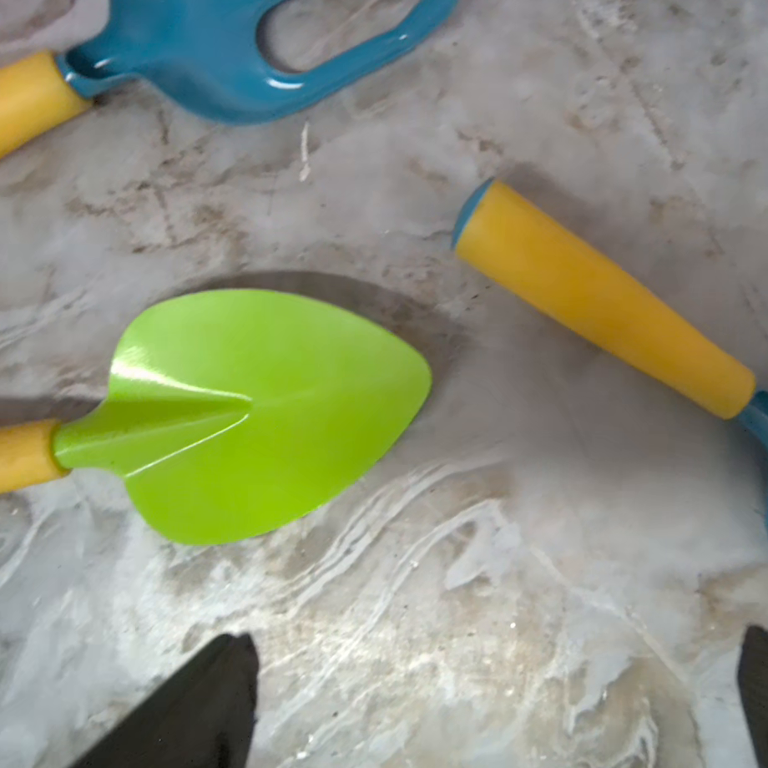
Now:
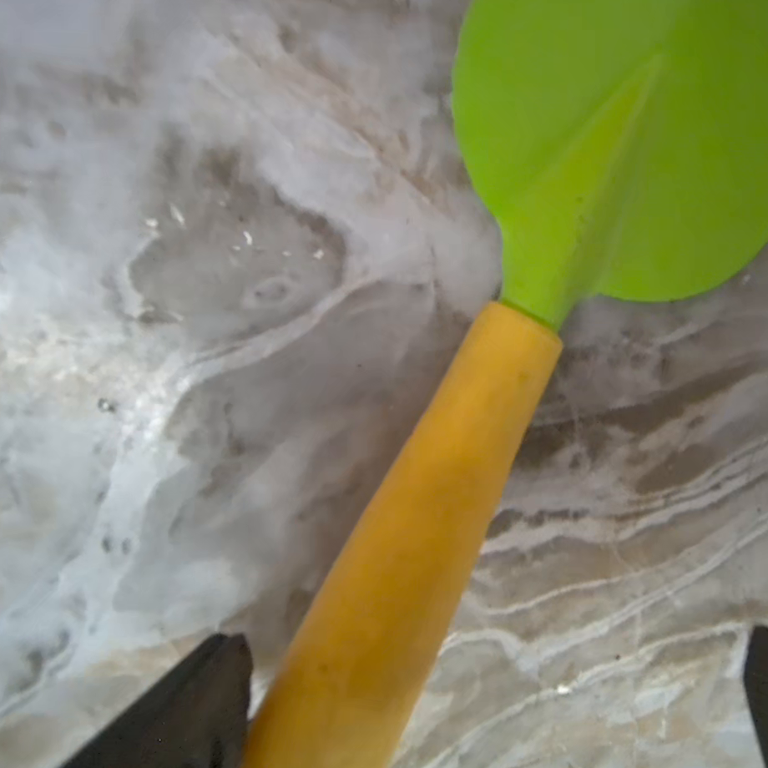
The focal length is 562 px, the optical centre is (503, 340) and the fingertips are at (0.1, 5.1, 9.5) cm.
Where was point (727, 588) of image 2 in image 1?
[403, 627]
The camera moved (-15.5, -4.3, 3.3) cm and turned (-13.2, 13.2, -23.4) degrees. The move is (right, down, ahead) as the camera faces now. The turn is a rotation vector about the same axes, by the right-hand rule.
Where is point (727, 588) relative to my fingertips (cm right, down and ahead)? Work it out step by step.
In image 1: (403, 627)
Lens distortion: small
Without the rotation = (403, 627) rotated by (13.2, -13.2, 23.4) degrees = (193, 411)
Disparity in x = 193 − 727 = -534 px
Pixels from centre = 193 − 503 = -310 px
Depth = (focal length × move right − pixels from centre × move ahead) / disparity = (562 × (-15.5) − (-310) × 3.3) / (-534) = (-8711 − (-1023)) / (-534) = -7688 / (-534) = 14.4 cm
Right of the camera ≈ 5.8 cm
Down from the camera ≈ 5.9 cm
Offset = (right, down, depth) − fingertips = (5.8, 5.9, 14.4) − (0.1, 5.1, 9.5) = (5.7, 0.8, 4.9) cm
Would closing now pinch that exact spot? no
